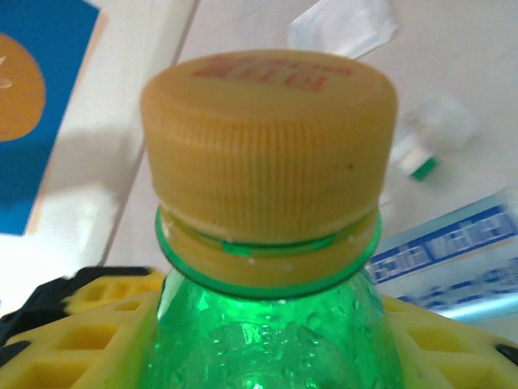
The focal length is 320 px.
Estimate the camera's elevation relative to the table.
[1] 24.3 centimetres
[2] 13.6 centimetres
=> [1] 24.3 centimetres
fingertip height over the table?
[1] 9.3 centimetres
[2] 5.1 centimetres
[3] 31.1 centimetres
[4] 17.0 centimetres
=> [4] 17.0 centimetres
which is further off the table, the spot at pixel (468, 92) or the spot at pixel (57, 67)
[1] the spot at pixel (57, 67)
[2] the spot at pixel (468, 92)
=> [1] the spot at pixel (57, 67)
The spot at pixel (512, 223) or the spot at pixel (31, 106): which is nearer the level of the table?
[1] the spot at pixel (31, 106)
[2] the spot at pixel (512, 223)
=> [2] the spot at pixel (512, 223)
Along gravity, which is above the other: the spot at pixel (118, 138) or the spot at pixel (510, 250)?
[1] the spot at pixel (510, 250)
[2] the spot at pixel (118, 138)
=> [1] the spot at pixel (510, 250)
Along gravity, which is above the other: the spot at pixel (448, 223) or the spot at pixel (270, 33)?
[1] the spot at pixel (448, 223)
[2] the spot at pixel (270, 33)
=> [1] the spot at pixel (448, 223)
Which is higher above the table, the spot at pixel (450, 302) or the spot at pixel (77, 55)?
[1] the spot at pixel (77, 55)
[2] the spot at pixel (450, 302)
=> [1] the spot at pixel (77, 55)
